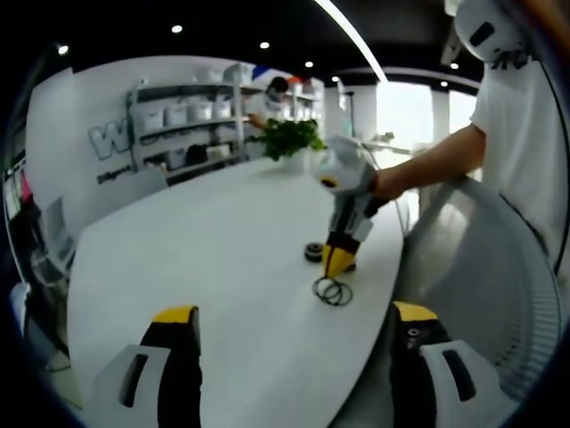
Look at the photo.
Query: How far away from the viewer does the potted plant at [289, 138] sit?
1: 155.2 cm 2: 51.6 cm 3: 89.5 cm 4: 29.7 cm
Result: 3
Query: Which sits in front relative to the camera, the spot at [203, 248] or the spot at [274, 226]?
1: the spot at [274, 226] 2: the spot at [203, 248]
Result: 2
Query: Estimate the camera's range to the spot at [397, 104].
1: 746.1 cm 2: 376.9 cm
Result: 2
Query: What's the range from the camera to the spot at [275, 180]?
1: 87.0 cm 2: 123.1 cm 3: 43.4 cm 4: 61.4 cm
Result: 1
Query: What's the length of the vector from the spot at [339, 114] to the potted plant at [289, 138]?
1: 1689.4 cm 2: 465.3 cm 3: 886.6 cm 4: 244.2 cm
Result: 2
Query: Say the depth of the spot at [244, 90].
1: 82.0 cm 2: 139.1 cm 3: 400.2 cm 4: 236.0 cm
Result: 4
Query: If you stretched a string from the spot at [358, 256] straight to the spot at [244, 90], how long would it be?
1: 298.2 cm 2: 182.4 cm
Result: 1
